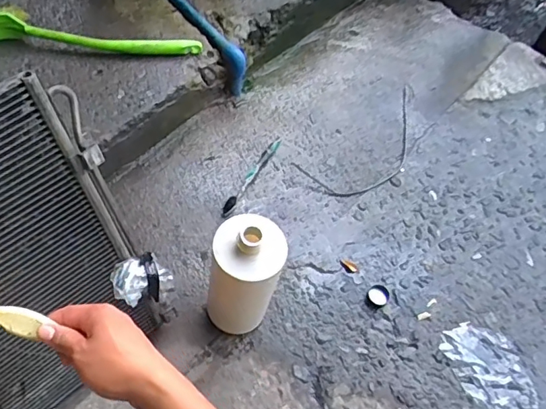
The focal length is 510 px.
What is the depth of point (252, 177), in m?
0.819
